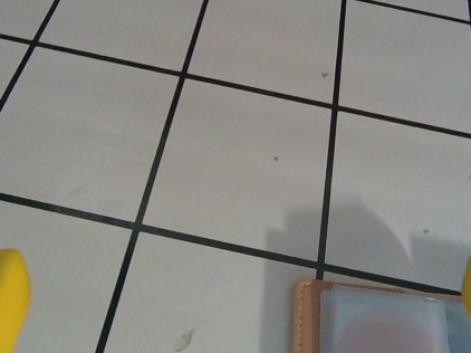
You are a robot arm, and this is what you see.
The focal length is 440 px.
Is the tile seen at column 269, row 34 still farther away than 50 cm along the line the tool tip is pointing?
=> no
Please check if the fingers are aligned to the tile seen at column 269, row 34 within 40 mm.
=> yes
